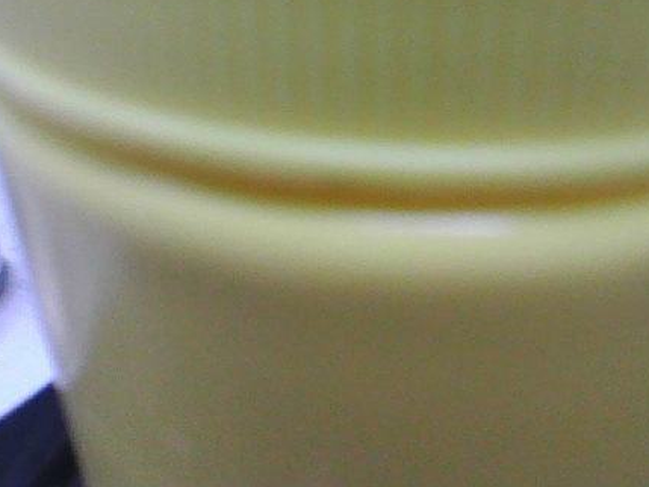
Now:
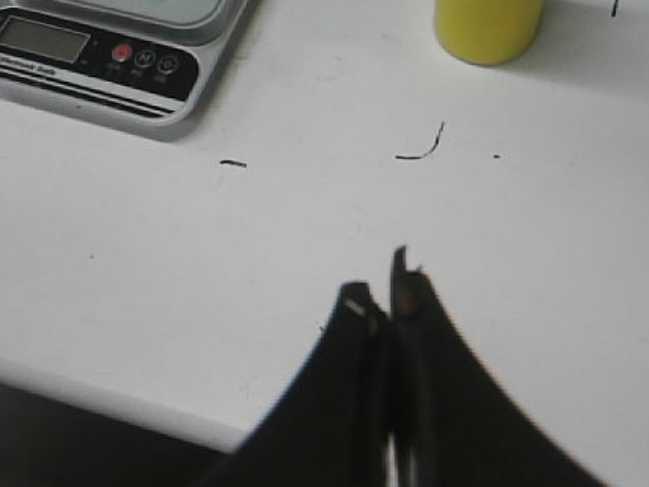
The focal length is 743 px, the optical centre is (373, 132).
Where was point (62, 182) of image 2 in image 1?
out of view
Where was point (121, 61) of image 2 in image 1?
out of view
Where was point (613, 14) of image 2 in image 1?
out of view
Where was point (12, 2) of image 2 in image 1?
out of view
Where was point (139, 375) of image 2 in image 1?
out of view
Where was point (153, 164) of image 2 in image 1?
out of view
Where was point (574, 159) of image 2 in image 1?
out of view
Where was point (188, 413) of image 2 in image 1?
out of view
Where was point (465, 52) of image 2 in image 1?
out of view
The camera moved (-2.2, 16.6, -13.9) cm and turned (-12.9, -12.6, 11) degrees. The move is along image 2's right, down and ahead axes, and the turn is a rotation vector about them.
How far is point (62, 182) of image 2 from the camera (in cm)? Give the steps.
Match in image 1: out of view, so can't triangulate
Depth by eye ≈ 41.4 cm
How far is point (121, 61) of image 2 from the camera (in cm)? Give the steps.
Match in image 1: out of view, so can't triangulate
Depth by eye ≈ 42.9 cm
